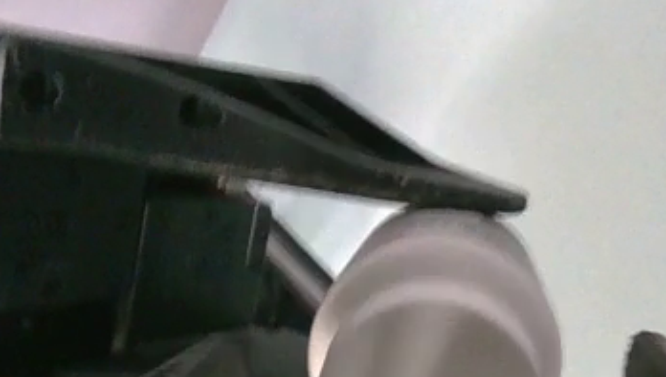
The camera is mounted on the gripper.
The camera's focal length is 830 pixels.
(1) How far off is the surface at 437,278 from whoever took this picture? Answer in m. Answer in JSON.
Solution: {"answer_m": 0.141}
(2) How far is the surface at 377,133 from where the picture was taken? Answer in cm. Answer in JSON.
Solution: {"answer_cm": 22.0}
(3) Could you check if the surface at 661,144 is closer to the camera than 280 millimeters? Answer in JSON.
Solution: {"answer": false}
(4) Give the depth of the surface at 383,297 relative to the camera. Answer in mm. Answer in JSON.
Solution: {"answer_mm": 138}
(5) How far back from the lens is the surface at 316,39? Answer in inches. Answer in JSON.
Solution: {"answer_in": 26.2}
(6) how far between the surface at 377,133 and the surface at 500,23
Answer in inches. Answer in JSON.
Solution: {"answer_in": 13.0}
